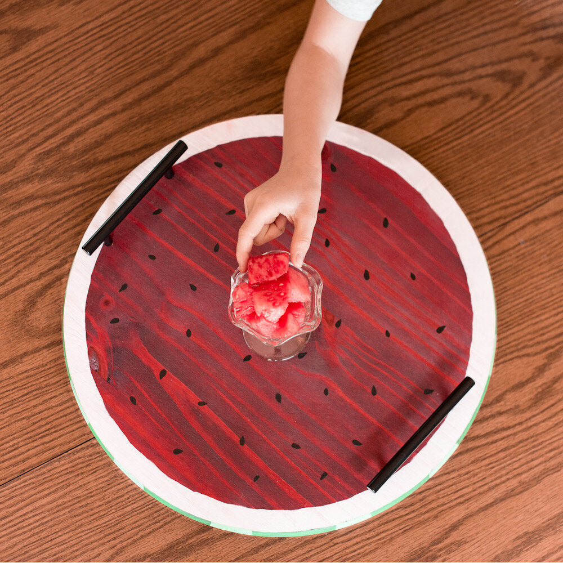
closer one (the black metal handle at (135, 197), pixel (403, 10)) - the black metal handle at (135, 197)
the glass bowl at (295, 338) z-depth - 75.1 centimeters
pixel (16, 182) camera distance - 92.2 centimeters
